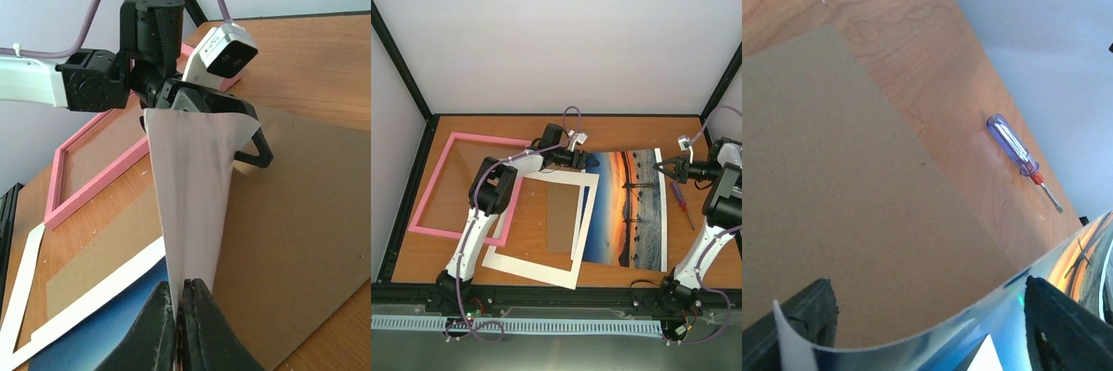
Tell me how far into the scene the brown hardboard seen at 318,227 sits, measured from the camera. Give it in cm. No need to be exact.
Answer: ~27 centimetres.
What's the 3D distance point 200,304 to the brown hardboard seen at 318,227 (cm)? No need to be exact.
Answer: ~23 centimetres.
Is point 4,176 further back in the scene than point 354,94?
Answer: Yes.
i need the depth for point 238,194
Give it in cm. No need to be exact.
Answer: ~35 centimetres.
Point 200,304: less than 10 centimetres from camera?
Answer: Yes.
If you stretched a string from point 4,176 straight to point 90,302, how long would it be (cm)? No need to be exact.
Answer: ~70 centimetres.
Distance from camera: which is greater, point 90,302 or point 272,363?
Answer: Point 90,302.
